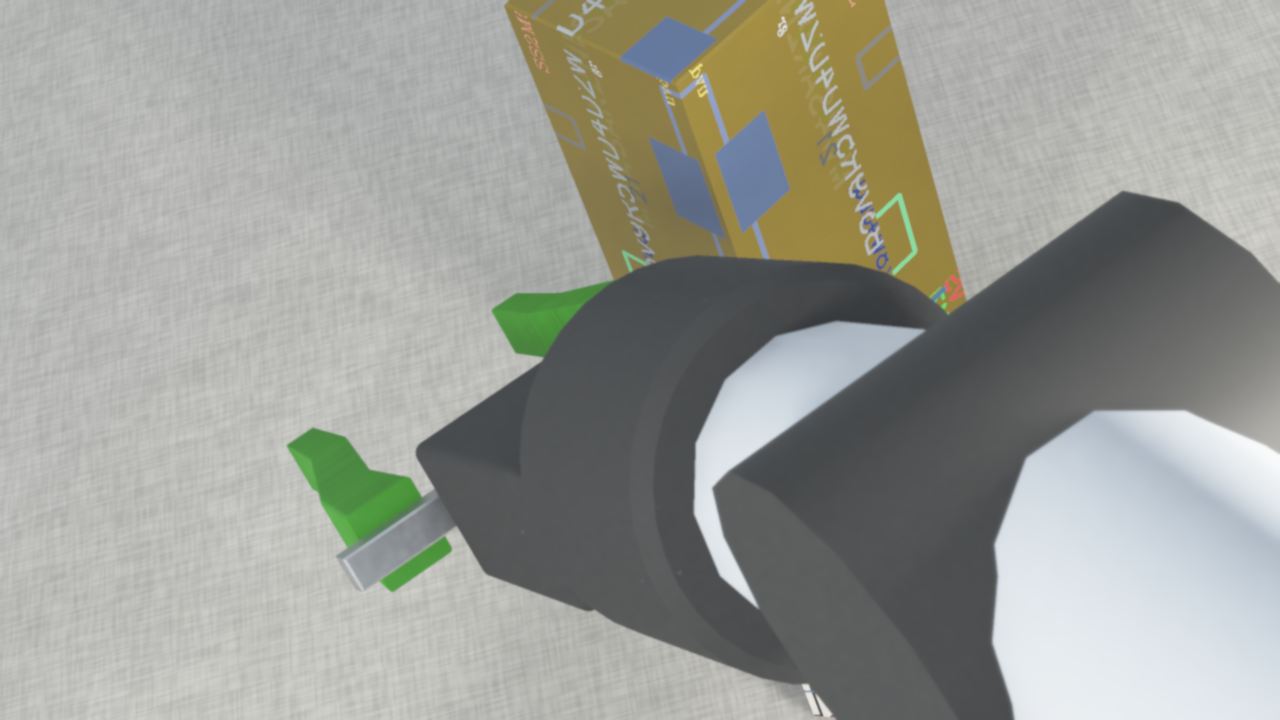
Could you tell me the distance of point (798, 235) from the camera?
0.747 metres

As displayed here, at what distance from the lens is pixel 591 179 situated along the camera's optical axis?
2.520 ft

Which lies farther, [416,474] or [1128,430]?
[416,474]

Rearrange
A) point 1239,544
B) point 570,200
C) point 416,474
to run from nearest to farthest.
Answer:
1. point 1239,544
2. point 416,474
3. point 570,200

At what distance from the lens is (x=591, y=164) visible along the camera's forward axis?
761mm

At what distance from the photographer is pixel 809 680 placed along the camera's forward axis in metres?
0.430

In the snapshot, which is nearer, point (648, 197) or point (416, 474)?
point (648, 197)

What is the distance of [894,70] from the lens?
748 mm

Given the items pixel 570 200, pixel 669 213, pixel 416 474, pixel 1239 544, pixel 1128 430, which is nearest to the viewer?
pixel 1239 544

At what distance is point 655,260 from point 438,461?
238 millimetres

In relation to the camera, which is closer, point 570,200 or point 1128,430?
point 1128,430

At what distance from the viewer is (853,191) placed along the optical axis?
756 millimetres

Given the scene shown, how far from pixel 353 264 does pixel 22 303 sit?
0.131 m

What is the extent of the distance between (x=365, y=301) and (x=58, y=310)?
0.123 meters

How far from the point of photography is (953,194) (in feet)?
2.978

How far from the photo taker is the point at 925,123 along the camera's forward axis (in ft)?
3.068

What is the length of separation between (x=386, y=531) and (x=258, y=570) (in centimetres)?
32.7

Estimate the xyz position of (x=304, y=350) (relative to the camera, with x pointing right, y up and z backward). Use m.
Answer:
(-0.116, 0.003, -0.943)

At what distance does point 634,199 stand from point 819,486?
384mm

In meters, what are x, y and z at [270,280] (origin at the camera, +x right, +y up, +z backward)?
(-0.131, 0.028, -0.973)

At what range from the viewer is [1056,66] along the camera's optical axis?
0.936 meters

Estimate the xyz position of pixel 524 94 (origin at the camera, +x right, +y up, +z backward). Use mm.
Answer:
(-42, 98, -1005)

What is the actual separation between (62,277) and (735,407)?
600 millimetres
